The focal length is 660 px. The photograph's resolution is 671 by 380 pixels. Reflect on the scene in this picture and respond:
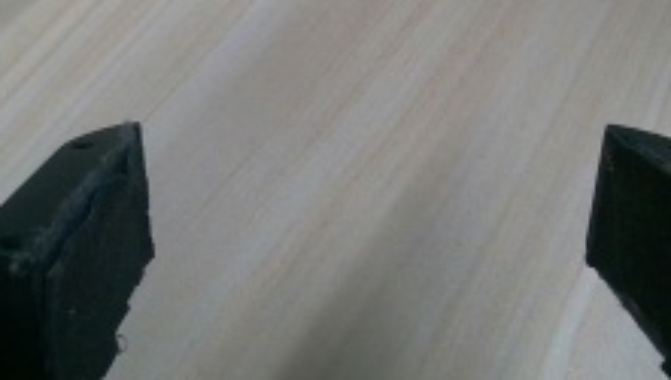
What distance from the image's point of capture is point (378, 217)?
0.517 feet

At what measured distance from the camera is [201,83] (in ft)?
0.54

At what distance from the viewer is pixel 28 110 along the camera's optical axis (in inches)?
6.21

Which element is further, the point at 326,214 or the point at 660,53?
the point at 660,53

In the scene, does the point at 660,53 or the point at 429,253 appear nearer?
the point at 429,253

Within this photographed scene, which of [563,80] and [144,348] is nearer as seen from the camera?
[144,348]

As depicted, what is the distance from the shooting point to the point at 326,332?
14.7cm

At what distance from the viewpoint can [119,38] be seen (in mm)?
167

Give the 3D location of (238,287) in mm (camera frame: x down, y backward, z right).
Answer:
(21, -149, -22)

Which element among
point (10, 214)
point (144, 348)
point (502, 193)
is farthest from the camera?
point (502, 193)

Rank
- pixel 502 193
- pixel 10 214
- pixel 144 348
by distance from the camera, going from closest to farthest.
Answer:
pixel 10 214, pixel 144 348, pixel 502 193

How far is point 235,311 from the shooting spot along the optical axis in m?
0.15

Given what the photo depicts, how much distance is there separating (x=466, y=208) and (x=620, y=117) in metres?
0.05

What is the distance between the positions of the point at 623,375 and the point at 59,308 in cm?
12.6

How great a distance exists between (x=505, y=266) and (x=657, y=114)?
0.06 m

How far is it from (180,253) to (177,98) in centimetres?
4.0

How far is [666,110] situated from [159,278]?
136 mm

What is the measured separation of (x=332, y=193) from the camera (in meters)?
0.16

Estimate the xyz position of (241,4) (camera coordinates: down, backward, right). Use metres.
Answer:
(-0.050, -0.175, -0.026)

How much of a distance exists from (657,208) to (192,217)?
100 mm

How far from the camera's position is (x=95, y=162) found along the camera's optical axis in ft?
0.28

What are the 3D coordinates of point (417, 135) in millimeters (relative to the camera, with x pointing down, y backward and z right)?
(-14, -166, 20)

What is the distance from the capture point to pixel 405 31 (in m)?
0.18
